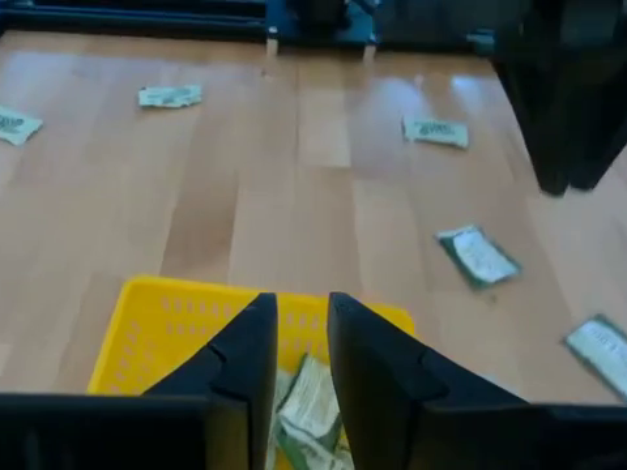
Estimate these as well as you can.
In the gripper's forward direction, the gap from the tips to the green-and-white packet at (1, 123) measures 0.304 metres.
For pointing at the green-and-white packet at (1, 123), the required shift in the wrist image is up.
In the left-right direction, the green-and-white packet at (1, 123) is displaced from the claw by 0.242 metres left.
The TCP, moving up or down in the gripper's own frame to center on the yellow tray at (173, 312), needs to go 0.067 metres down.
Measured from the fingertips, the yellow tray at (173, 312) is 0.146 metres away.
